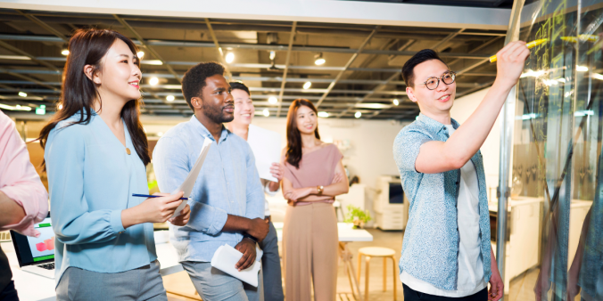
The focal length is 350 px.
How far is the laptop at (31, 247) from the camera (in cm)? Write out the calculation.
Edge pixels: (39, 223), (52, 279)
Physical size ≈ 30.2 cm
Apparent size = √((52 - 39)² + (279 - 223)²) = 57 px
Depth = focal length × physical size / apparent size = 350 × 30.2 / 57 = 185.4 cm
